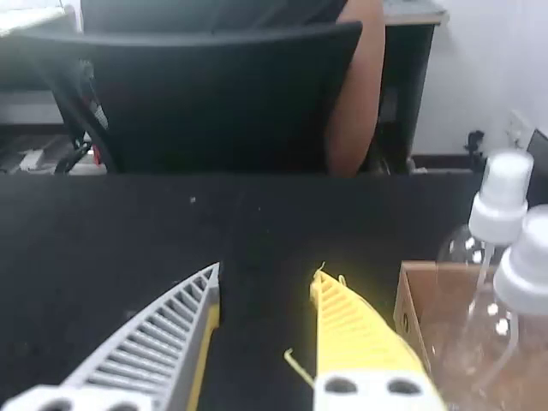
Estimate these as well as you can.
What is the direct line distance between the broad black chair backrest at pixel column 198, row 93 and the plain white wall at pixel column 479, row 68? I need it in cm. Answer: The broad black chair backrest at pixel column 198, row 93 and the plain white wall at pixel column 479, row 68 sit about 144.8cm from each other.
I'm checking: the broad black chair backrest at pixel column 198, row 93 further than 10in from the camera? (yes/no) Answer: yes
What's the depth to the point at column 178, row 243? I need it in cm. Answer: From the lens, the point at column 178, row 243 is about 36.1cm away.
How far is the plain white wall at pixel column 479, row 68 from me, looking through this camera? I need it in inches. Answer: The plain white wall at pixel column 479, row 68 appears at a camera distance of 60.2in.
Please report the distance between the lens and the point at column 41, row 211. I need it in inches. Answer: The z-distance from the camera to the point at column 41, row 211 is 16.4in.
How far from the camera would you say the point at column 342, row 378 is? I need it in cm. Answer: The z-distance from the camera to the point at column 342, row 378 is 7.9cm.
